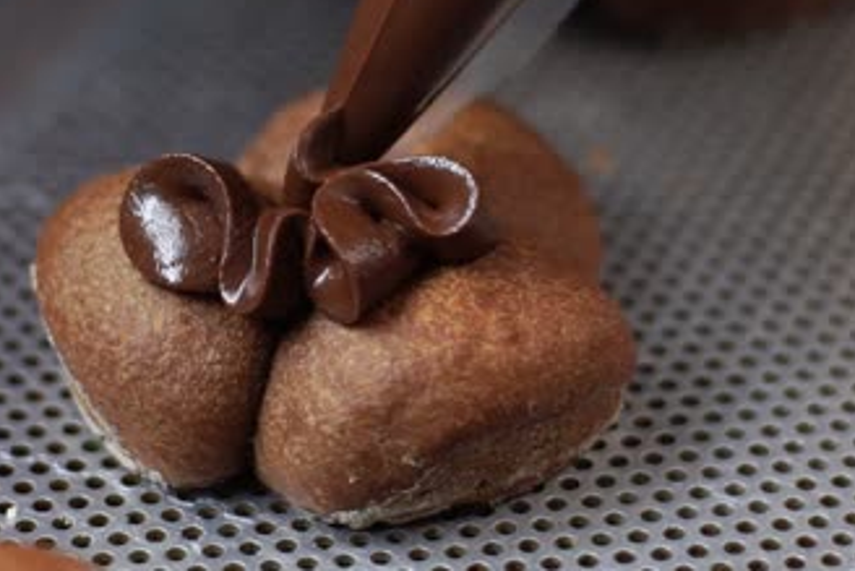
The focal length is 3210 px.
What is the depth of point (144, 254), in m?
0.394
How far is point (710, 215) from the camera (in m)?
0.466
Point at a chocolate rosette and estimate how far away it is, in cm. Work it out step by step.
Location: (295, 243)
Endpoints: (121, 238), (491, 230)
Apparent span = sqrt((491 - 121)^2 + (238 - 230)^2) = 370 px
Physical span: about 4.5 cm
Depth = focal length * physical span / apparent span = 3210 * 4.5 / 370 = 39.0 cm
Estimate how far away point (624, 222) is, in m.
0.464
